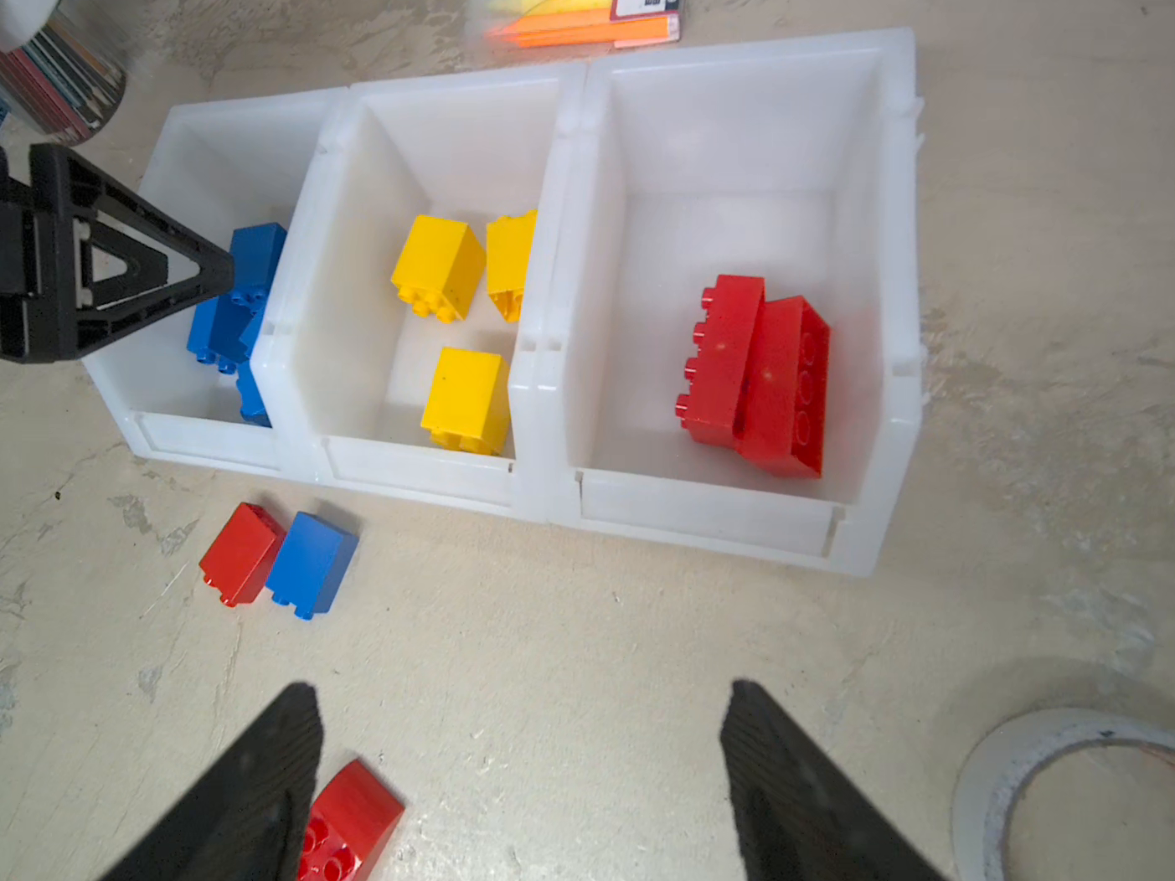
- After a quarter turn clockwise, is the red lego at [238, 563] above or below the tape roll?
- above
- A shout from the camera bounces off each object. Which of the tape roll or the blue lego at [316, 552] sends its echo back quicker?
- the tape roll
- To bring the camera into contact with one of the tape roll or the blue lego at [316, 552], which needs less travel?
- the tape roll
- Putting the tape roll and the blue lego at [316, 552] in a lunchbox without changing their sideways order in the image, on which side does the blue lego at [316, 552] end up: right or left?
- left
